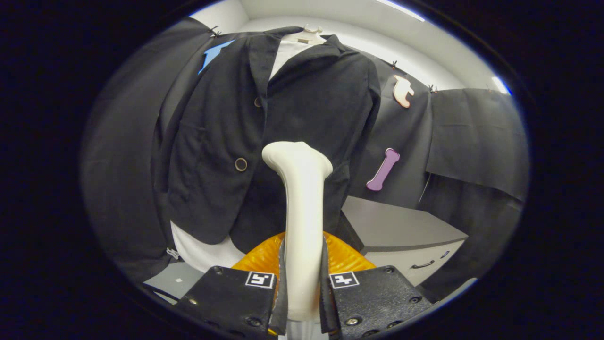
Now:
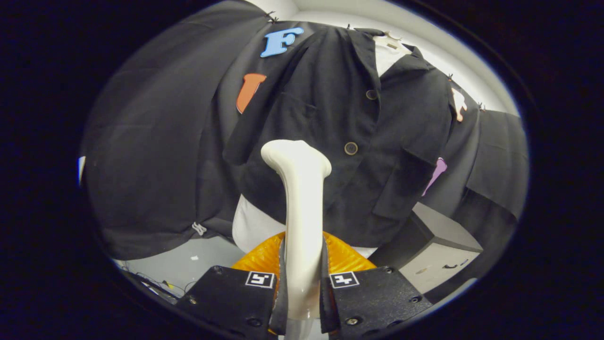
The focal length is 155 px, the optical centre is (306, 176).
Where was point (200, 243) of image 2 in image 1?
[179, 267]
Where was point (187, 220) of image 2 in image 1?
[160, 246]
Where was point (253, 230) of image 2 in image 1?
[191, 252]
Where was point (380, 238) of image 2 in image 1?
hidden
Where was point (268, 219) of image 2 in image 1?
[198, 242]
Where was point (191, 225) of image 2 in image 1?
[165, 250]
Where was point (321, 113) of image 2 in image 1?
[210, 133]
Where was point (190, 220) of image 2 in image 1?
[163, 246]
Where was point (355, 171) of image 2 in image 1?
[248, 188]
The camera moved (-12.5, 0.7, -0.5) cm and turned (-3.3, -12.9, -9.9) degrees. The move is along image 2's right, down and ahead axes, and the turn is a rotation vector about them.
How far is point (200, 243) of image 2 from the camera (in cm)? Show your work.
In image 1: (179, 267)
Lens distortion: too large to triangulate
Depth by eye ≈ 103.4 cm
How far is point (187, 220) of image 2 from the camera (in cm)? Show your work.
In image 1: (160, 246)
Lens distortion: too large to triangulate
Depth by eye ≈ 98.7 cm
